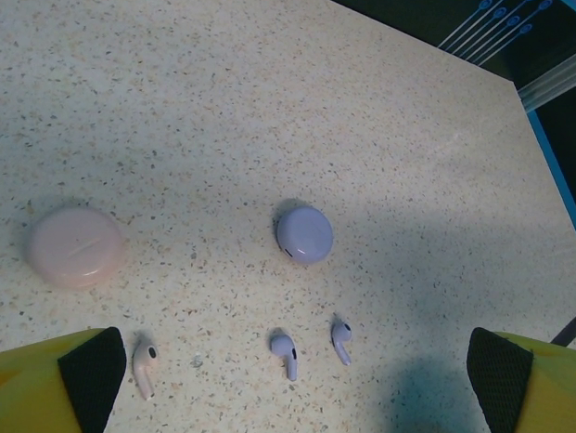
### The pink case at (75, 247) closer than 100 mm to the lens? Reply YES or NO.
NO

### How much is the distance from the purple case at (304, 234) to the pink case at (75, 247)?
159 mm

### please estimate depth for the purple case at (304, 234)
290 mm

### Can you tell me which is farther away, the surface at (152, 137) or the surface at (566, 112)?
the surface at (566, 112)

### What is the depth value of the surface at (135, 223)?
248 mm

### Is the surface at (339, 59) less than 180 mm from the camera? Reply YES or NO.
NO

### What's the range from the camera to the surface at (235, 416)?
234 mm

